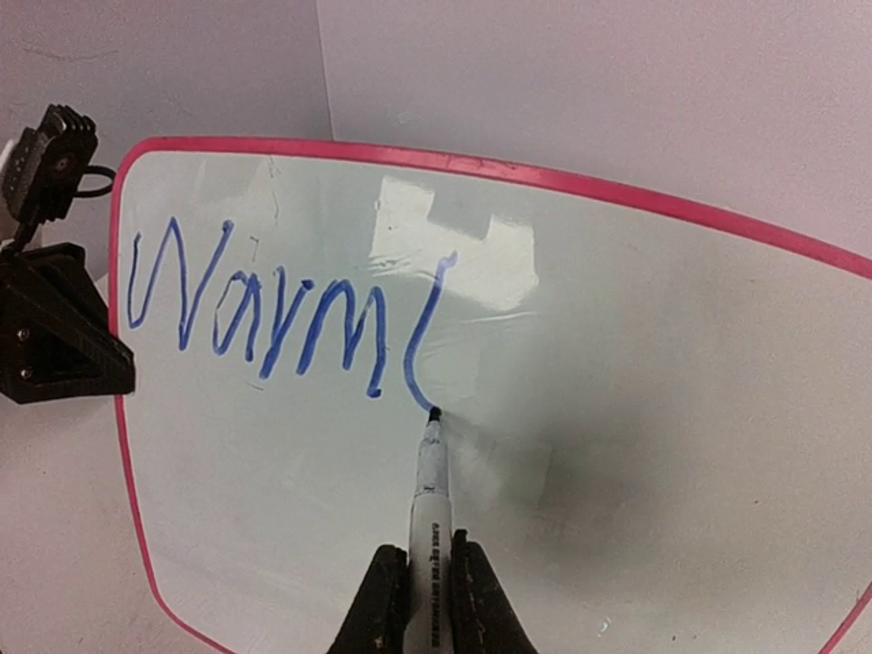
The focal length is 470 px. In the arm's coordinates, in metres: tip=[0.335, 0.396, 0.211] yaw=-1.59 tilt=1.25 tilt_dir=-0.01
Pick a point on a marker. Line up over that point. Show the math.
Marker: at (428, 630)
Where the gripper would land: (436, 561)
Error right in the image ~ -0.002 m
Error up in the image ~ -0.018 m
Image right, in the arm's axes = (cos(yaw), sin(yaw)) = (cos(-1.59), sin(-1.59)) = (-0.019, -1.000)
Image up, in the arm's axes = (-sin(yaw), cos(yaw)) = (1.000, -0.019)
Move = error right * image right + error up * image up = -0.002 * (-0.019, -1.000) + (-0.018) * (1.000, -0.019) = (-0.018, 0.002) m
New position = tip + move = (0.335, 0.396) + (-0.018, 0.002) = (0.317, 0.398) m
Distance to move = sqrt((-0.018)**2 + 0.002**2) = 0.018 m
Lined up before moving (within 0.02 m)? 0.018 < 0.02, so yes
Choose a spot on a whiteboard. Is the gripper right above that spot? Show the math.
Whiteboard: at (643, 360)
Where the gripper would land: (436, 561)
Error right in the image ~ 0.060 m
Error up in the image ~ 0.050 m
Image right, in the arm's axes = (cos(yaw), sin(yaw)) = (cos(-1.59), sin(-1.59)) = (-0.019, -1.000)
Image up, in the arm's axes = (-sin(yaw), cos(yaw)) = (1.000, -0.019)
Move = error right * image right + error up * image up = 0.060 * (-0.019, -1.000) + 0.050 * (1.000, -0.019) = (0.049, -0.061) m
New position = tip + move = (0.335, 0.396) + (0.049, -0.061) = (0.384, 0.335) m
Distance to move = sqrt(0.049**2 + (-0.061)**2) = 0.078 m
Lined up (within 0.02 m)? 0.078 >= 0.02, so no
